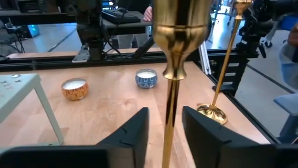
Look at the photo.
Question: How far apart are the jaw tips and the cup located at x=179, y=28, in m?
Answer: 0.065 m

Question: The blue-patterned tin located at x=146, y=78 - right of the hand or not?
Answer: no

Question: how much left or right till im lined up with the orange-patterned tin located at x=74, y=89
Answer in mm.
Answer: left by 190 mm

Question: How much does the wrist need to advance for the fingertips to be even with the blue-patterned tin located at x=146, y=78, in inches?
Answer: 11.2 in

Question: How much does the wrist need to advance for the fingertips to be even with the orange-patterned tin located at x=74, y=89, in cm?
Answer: 23.4 cm

